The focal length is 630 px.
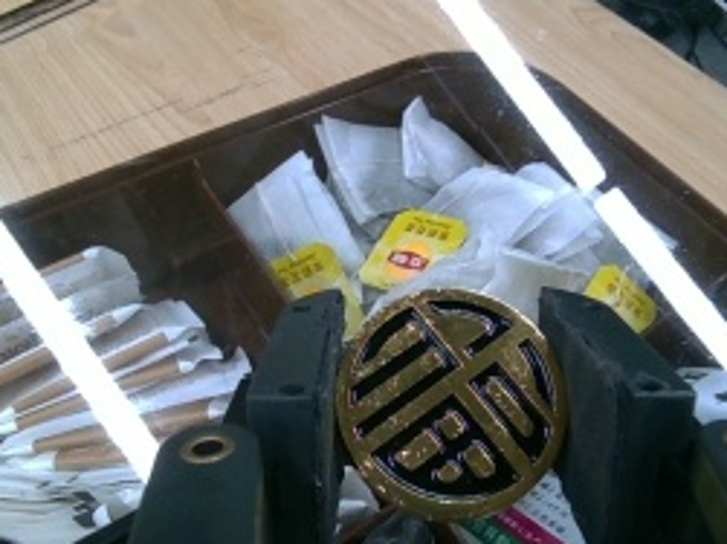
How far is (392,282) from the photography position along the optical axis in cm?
19.7

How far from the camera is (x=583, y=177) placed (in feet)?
0.737

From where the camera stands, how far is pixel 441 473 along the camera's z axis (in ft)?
0.272

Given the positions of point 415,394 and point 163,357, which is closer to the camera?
point 415,394

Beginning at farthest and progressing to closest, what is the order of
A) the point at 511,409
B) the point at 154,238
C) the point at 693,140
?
the point at 693,140, the point at 154,238, the point at 511,409

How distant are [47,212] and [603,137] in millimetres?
181

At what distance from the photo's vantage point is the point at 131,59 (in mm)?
328

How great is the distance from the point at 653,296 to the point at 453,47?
0.196 meters

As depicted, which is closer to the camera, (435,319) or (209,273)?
(435,319)

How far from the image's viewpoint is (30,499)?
0.145m

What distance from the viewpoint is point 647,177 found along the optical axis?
20.8cm

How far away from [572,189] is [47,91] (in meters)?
0.250

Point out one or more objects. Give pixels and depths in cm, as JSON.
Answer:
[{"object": "round gold-and-black knob", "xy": [450, 406], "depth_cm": 8.7}]

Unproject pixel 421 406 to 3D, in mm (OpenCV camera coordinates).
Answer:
(8, 19, 87)

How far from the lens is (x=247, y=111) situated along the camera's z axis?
0.307 meters

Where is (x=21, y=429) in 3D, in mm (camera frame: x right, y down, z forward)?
(-89, 41, 165)

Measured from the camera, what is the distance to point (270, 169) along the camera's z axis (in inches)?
8.70

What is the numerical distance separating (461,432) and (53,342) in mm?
138
